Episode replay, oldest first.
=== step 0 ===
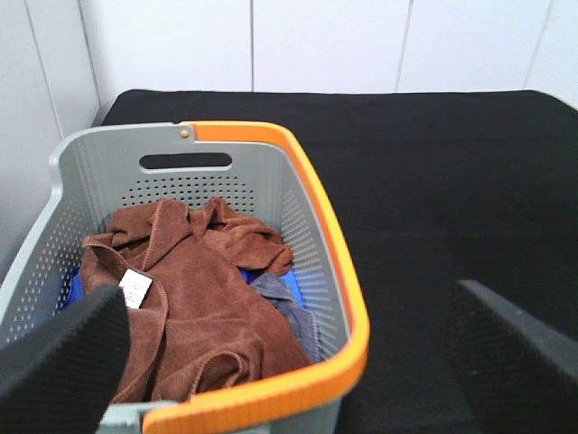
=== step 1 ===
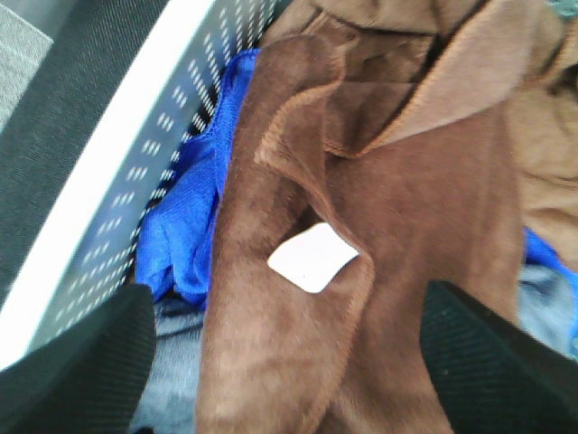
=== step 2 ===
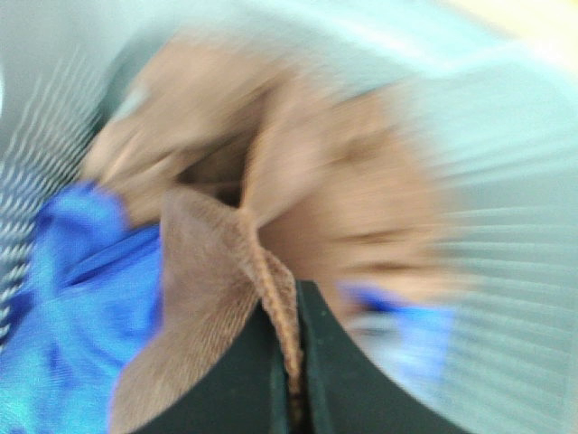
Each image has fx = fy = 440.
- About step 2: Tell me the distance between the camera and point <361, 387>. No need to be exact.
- 3 inches.
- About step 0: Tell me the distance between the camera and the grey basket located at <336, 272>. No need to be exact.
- 14 inches.
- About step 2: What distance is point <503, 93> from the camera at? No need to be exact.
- 13 inches.
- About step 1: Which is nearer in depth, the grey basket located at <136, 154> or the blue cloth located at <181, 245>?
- The grey basket.
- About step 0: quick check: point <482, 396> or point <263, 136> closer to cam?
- Point <482, 396>.
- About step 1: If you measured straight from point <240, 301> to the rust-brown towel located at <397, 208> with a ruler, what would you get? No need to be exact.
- 3 inches.
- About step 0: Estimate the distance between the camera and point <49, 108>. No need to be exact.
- 29 inches.
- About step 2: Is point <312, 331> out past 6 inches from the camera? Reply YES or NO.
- NO.
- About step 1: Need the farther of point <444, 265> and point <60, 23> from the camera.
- Point <60, 23>.
